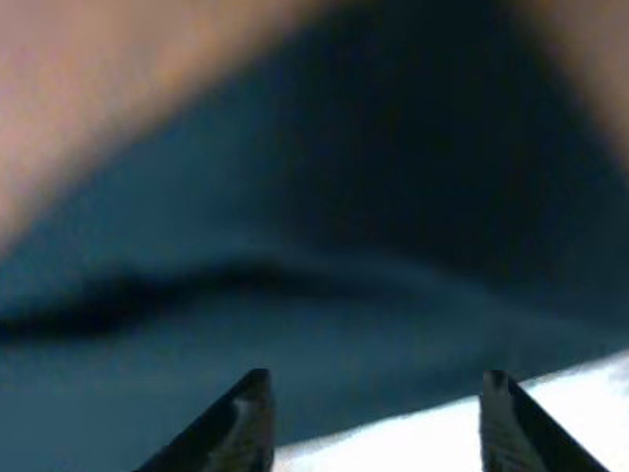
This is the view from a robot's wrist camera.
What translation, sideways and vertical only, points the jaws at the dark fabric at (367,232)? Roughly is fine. 3mm left, then 11mm up.
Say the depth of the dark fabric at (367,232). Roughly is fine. 138mm.
